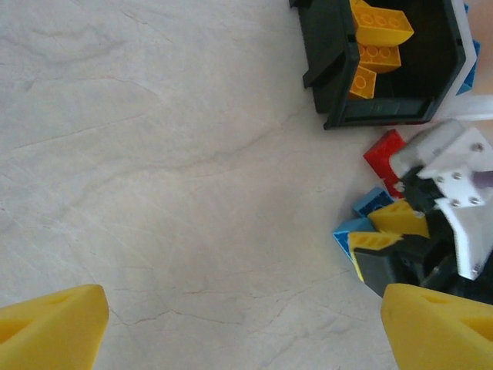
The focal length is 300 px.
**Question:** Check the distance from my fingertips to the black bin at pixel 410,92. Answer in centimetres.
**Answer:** about 31.1 cm

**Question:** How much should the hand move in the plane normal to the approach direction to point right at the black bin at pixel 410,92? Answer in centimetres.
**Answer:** 17.5 cm right, then 2.2 cm up

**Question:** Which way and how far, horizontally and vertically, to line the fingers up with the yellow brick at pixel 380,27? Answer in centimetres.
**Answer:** 13.5 cm right, then 8.3 cm up

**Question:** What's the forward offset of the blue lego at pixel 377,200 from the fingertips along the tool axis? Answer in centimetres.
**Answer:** about 18.5 cm

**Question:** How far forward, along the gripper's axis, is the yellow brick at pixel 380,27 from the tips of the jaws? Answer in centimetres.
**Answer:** about 26.1 cm

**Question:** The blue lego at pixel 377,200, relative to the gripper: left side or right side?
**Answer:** right

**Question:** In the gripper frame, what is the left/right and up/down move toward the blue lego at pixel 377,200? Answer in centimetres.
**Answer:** 13.0 cm right, then 6.6 cm down

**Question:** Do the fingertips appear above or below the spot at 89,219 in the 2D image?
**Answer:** below

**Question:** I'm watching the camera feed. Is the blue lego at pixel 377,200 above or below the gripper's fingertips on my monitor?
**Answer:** above

